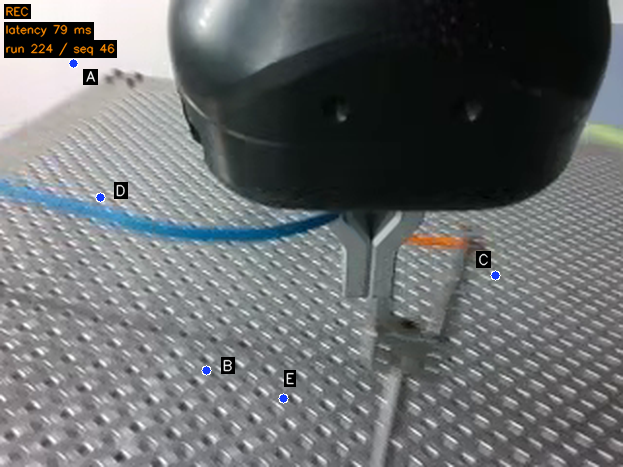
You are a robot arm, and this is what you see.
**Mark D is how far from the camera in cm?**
54 centimeters

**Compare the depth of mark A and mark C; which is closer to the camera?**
mark C

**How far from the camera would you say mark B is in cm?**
37 centimeters

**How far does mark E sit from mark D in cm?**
29 centimeters

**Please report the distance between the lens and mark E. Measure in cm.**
35 centimeters

